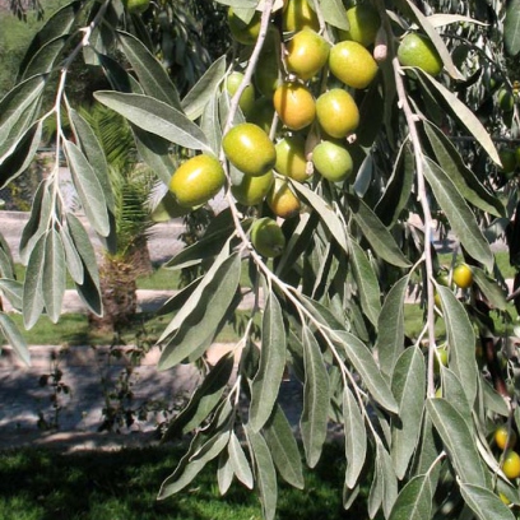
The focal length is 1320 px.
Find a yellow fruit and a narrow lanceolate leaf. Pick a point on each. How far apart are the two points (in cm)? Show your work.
Yellow fruit: pixel (196, 181), depth: about 50.0 cm
Narrow lanceolate leaf: pixel (314, 399), depth: about 53.3 cm
Difference across the image: about 10.0 cm
Depth difference = 53.3 - 50.0 = 3.3 cm
Distance = sqrt(difference across the image^2 + depth difference^2) = sqrt(10.0^2 + 3.3^2) = 10.5 cm
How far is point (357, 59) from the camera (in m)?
0.52
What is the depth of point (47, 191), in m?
0.57
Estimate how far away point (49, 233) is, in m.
0.55
